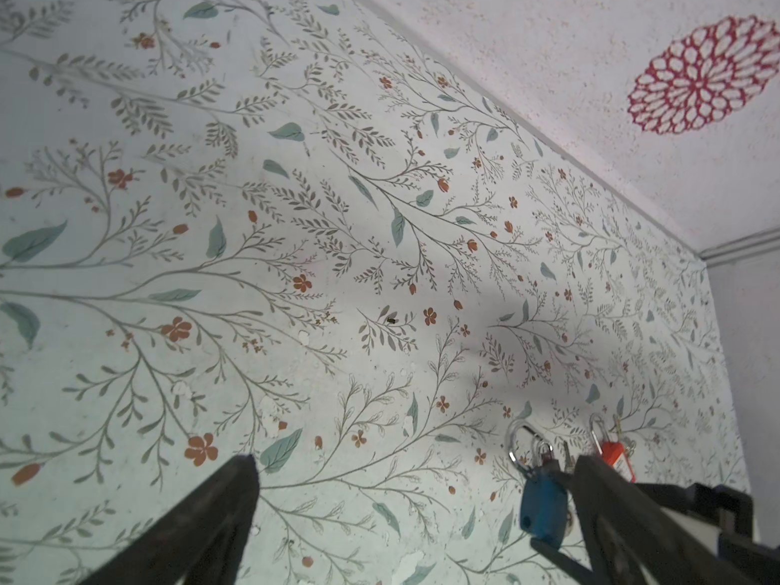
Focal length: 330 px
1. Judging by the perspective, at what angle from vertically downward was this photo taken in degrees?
about 30 degrees
